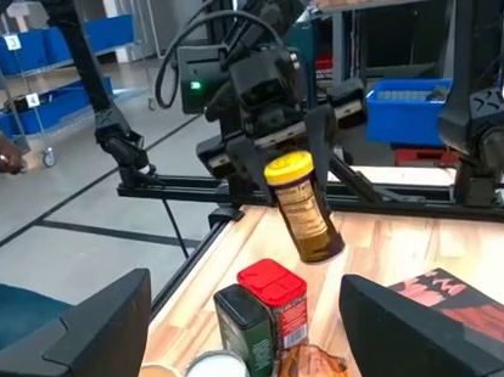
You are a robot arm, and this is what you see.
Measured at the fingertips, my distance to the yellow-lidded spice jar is twenty-eight centimetres.
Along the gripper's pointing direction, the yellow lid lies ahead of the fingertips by twenty-seven centimetres.
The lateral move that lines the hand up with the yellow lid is six centimetres to the right.
